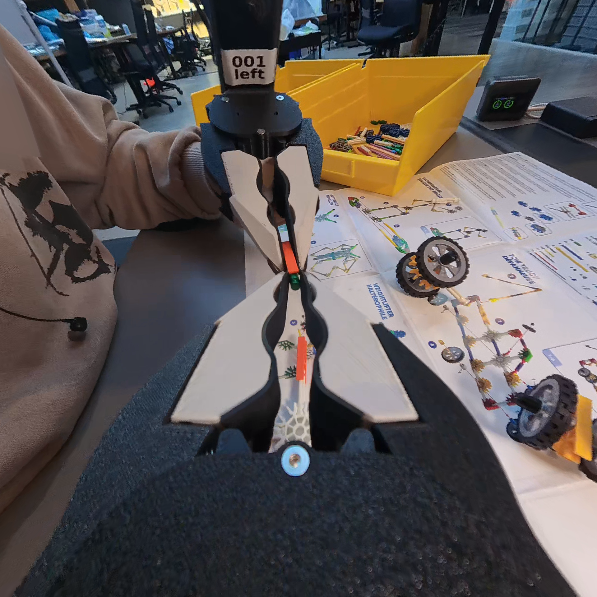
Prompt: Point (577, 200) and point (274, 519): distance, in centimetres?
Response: 44.8 centimetres

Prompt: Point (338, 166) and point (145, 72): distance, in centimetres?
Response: 479.7 centimetres

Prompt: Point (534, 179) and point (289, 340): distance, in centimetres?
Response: 39.2 centimetres

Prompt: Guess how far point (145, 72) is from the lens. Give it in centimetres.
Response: 346.4 centimetres

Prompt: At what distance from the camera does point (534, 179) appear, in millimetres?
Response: 333 millimetres

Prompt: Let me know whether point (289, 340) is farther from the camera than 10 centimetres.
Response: yes

